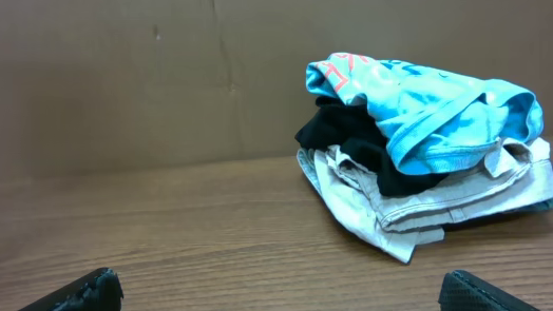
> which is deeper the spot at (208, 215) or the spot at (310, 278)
Measured from the camera, the farther of the spot at (208, 215) and the spot at (310, 278) is the spot at (208, 215).
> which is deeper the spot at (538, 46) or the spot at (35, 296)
Measured from the camera, the farther of the spot at (538, 46) and the spot at (35, 296) is the spot at (538, 46).
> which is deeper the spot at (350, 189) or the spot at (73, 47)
Measured from the camera, the farther of the spot at (350, 189) and the spot at (73, 47) is the spot at (73, 47).
